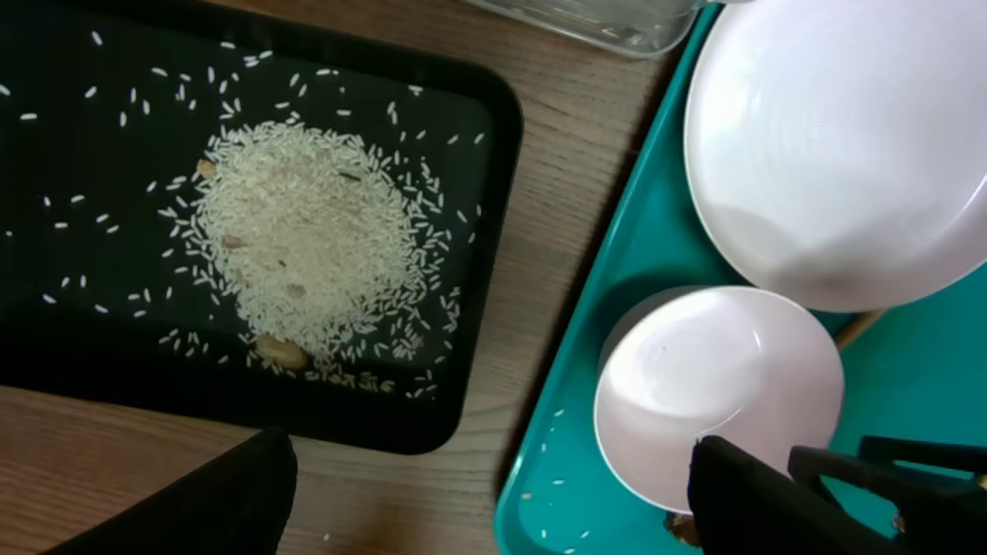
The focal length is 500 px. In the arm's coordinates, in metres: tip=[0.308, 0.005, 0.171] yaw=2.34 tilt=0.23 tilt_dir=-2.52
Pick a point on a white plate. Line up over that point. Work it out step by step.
White plate: at (838, 108)
Where the gripper would land: (482, 279)
Error right in the picture ≈ 0.175 m
Error up in the picture ≈ 0.083 m
Picture right, in the arm's axes = (cos(yaw), sin(yaw)) = (cos(2.34), sin(2.34)) = (-0.696, 0.718)
Picture up, in the arm's axes = (-sin(yaw), cos(yaw)) = (-0.718, -0.696)
Move = error right * picture right + error up * picture up = 0.175 * (-0.696, 0.718) + 0.083 * (-0.718, -0.696) = (-0.181, 0.068) m
Target = tip + move = (0.308, 0.005) + (-0.181, 0.068) = (0.127, 0.073) m
Length of the move = sqrt((-0.181)^2 + 0.068^2) = 0.193 m
Lined up before moving (within 0.02 m)? 0.193 >= 0.02, so no
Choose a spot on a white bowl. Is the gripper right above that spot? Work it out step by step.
White bowl: at (725, 369)
Where the gripper would land: (482, 279)
Error right in the picture ≈ 0.137 m
Error up in the picture ≈ -0.056 m
Picture right, in the arm's axes = (cos(yaw), sin(yaw)) = (cos(2.34), sin(2.34)) = (-0.696, 0.718)
Picture up, in the arm's axes = (-sin(yaw), cos(yaw)) = (-0.718, -0.696)
Move = error right * picture right + error up * picture up = 0.137 * (-0.696, 0.718) + (-0.056) * (-0.718, -0.696) = (-0.055, 0.137) m
Target = tip + move = (0.308, 0.005) + (-0.055, 0.137) = (0.253, 0.142) m
Length of the move = sqrt((-0.055)^2 + 0.137^2) = 0.148 m
Lined up (within 0.02 m)? 0.148 >= 0.02, so no
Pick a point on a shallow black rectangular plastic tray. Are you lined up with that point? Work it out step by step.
Shallow black rectangular plastic tray: at (84, 353)
Where the gripper would land: (482, 279)
Error right in the picture ≈ -0.216 m
Error up in the picture ≈ -0.049 m
Picture right, in the arm's axes = (cos(yaw), sin(yaw)) = (cos(2.34), sin(2.34)) = (-0.696, 0.718)
Picture up, in the arm's axes = (-sin(yaw), cos(yaw)) = (-0.718, -0.696)
Move = error right * picture right + error up * picture up = -0.216 * (-0.696, 0.718) + (-0.049) * (-0.718, -0.696) = (0.186, -0.121) m
Target = tip + move = (0.308, 0.005) + (0.186, -0.121) = (0.494, -0.116) m
Length of the move = sqrt(0.186^2 + (-0.121)^2) = 0.222 m
Lined up (within 0.02 m)? 0.222 >= 0.02, so no
